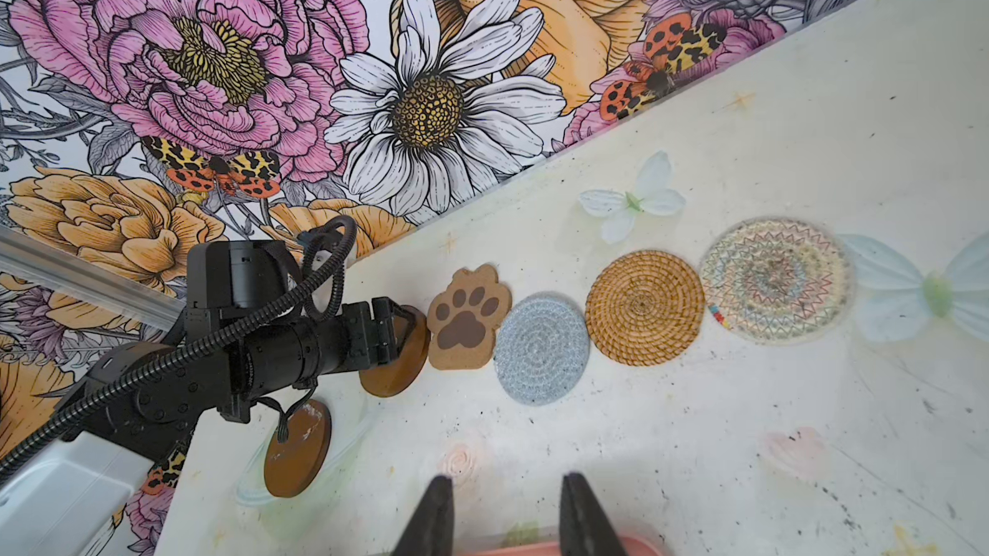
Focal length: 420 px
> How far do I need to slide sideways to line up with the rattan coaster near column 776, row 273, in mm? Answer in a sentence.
To be in line with the rattan coaster near column 776, row 273, the fingertips should slide 223 mm right.
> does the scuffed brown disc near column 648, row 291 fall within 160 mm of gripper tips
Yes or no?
No.
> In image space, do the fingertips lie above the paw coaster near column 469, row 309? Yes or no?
No.
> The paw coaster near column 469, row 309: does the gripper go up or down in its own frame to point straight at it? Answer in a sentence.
For pointing at the paw coaster near column 469, row 309, the required vertical shift in the gripper's own frame is down.
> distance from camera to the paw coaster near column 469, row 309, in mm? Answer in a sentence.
The camera is separated from the paw coaster near column 469, row 309 by 494 mm.
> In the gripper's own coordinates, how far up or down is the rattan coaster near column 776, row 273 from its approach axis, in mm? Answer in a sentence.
For the arm to point straight at the rattan coaster near column 776, row 273, its up/down shift in the gripper's own frame is 75 mm down.
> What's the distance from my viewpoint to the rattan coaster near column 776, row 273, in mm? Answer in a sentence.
The rattan coaster near column 776, row 273 lies at roughly 339 mm from the camera.
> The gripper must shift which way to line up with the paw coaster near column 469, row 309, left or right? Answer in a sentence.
The lateral correction needed for the paw coaster near column 469, row 309 is to the left.
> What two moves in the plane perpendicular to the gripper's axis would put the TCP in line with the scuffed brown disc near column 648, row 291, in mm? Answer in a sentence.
Aligning the claw with the scuffed brown disc near column 648, row 291 in the gripper's frame takes 137 mm right and 115 mm down.
